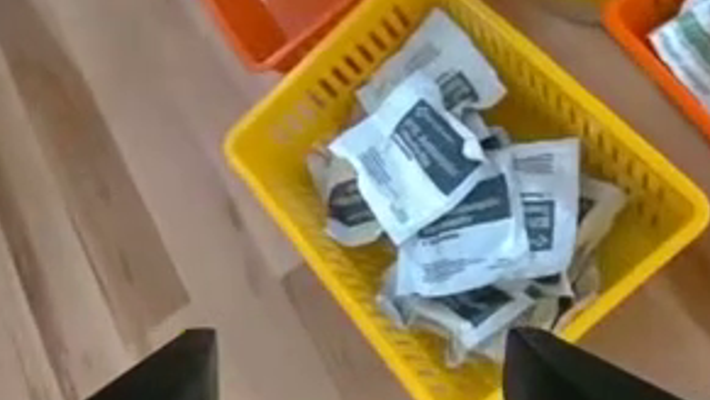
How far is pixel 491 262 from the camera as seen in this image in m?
0.288

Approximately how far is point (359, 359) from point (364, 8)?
0.149 m

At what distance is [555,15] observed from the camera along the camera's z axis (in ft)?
1.156

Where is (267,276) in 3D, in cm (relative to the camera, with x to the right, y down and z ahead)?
(-4.2, 3.7, 37.2)

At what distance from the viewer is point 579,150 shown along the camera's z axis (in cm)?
30.1

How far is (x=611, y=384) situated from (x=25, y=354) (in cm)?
39.0

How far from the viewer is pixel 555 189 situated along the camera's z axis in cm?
29.6

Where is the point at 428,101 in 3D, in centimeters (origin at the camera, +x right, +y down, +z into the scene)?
(2.8, -3.8, 31.4)

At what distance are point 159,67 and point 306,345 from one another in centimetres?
18.0

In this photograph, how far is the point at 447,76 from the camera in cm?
32.8

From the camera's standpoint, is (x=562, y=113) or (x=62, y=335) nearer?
(x=562, y=113)

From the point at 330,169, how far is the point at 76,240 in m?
0.162

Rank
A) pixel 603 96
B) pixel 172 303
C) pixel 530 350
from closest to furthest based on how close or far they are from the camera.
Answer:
pixel 530 350 < pixel 603 96 < pixel 172 303

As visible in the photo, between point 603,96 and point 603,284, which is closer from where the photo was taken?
point 603,284

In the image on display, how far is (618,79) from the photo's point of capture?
1.100 ft

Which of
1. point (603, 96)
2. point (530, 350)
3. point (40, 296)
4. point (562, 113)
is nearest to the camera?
point (530, 350)

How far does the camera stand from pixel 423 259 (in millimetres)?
300

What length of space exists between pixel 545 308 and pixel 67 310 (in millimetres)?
251

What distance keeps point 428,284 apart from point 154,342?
0.161 meters

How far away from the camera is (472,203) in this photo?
11.97 inches

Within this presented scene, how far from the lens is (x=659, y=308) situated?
12.01 inches

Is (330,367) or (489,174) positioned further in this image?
(330,367)

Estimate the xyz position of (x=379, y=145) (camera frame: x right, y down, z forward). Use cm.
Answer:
(0.9, -2.1, 30.9)
